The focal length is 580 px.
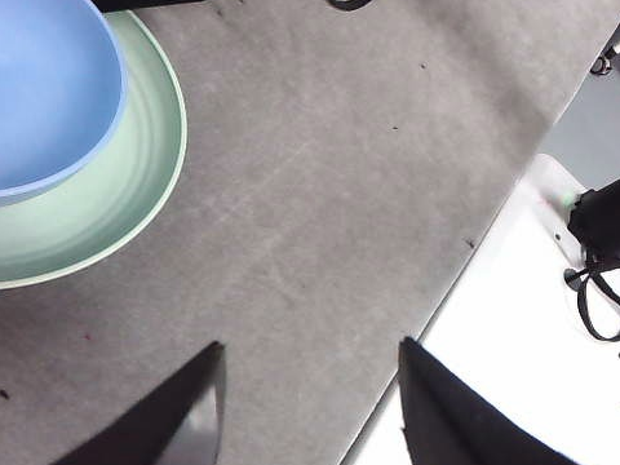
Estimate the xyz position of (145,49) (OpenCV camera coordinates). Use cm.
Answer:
(-9.6, -10.7, 34.1)

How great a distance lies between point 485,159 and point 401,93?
92 millimetres

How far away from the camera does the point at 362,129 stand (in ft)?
1.43

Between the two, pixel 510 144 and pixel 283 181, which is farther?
pixel 510 144

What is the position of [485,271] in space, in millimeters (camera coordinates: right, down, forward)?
(132, 30, 443)

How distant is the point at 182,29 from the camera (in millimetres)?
391

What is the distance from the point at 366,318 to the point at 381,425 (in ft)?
0.21

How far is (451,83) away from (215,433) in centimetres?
45.4

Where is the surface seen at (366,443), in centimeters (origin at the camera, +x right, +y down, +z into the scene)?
(3.3, 12.3, 34.5)

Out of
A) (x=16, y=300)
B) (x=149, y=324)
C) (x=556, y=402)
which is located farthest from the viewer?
(x=556, y=402)

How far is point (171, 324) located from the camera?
317mm

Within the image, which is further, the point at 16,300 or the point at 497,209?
the point at 497,209

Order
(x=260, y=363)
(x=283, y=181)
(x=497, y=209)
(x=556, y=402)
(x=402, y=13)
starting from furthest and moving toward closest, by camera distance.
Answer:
1. (x=402, y=13)
2. (x=497, y=209)
3. (x=556, y=402)
4. (x=283, y=181)
5. (x=260, y=363)

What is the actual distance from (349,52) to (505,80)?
17.8 cm

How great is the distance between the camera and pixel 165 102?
338mm

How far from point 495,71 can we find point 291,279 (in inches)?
12.59

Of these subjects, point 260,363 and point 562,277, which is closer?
point 260,363

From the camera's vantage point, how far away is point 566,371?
44.3 centimetres

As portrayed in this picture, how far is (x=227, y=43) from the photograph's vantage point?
0.40 m

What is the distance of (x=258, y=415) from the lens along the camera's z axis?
0.32 metres

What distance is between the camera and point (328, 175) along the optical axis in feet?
1.33

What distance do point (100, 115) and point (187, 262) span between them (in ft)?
0.30

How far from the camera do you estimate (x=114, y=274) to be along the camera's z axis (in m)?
0.32
